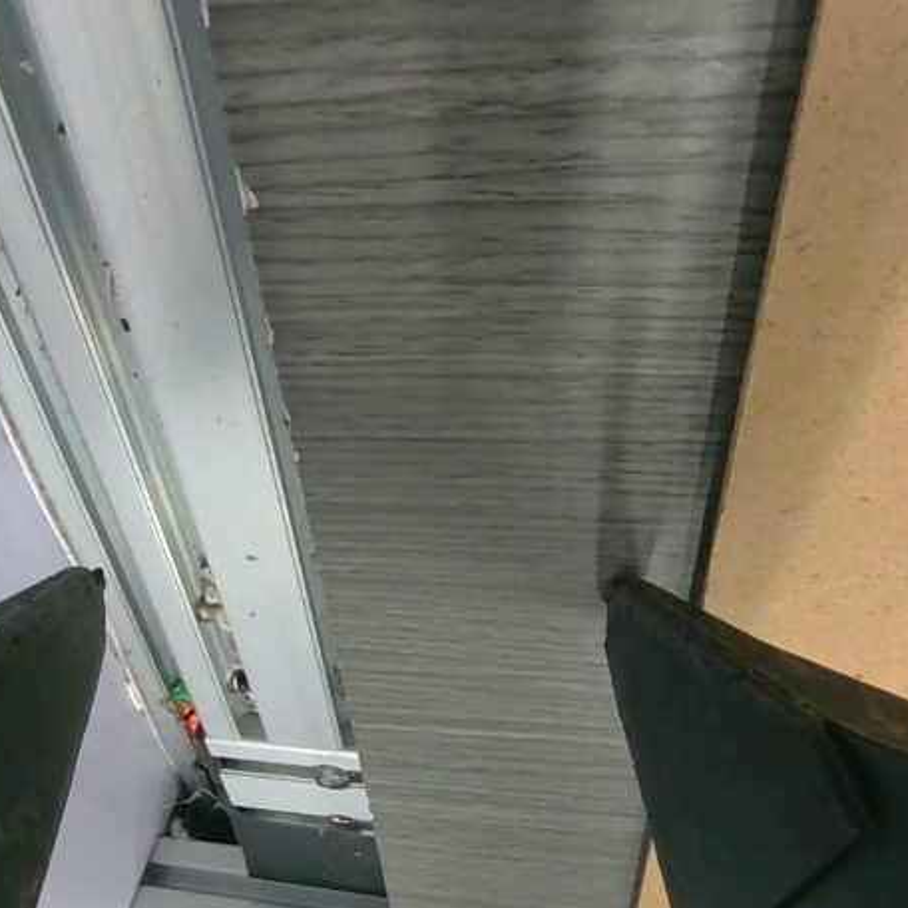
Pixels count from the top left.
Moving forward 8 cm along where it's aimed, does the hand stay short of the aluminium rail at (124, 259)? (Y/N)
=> N
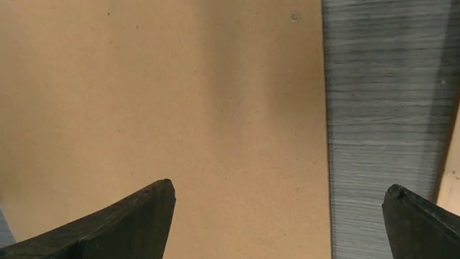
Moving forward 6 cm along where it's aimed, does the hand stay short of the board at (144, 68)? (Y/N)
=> Y
